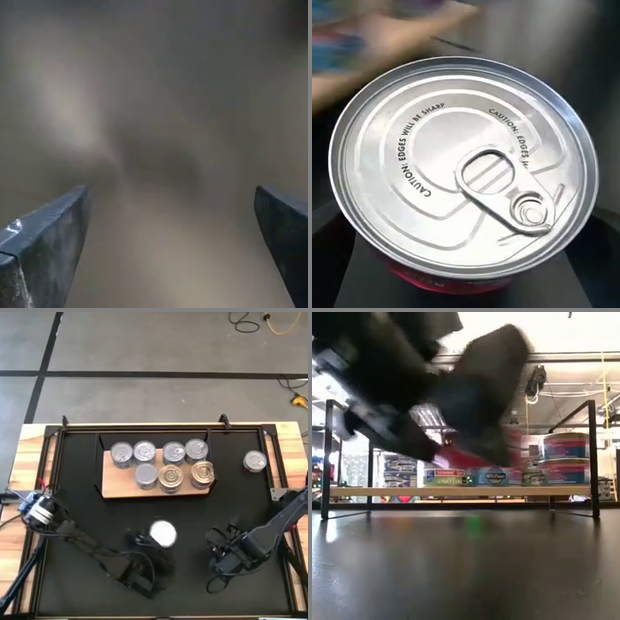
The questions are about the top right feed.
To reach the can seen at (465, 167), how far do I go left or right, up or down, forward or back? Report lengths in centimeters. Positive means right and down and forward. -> [0.0, -2.3, -1.6]
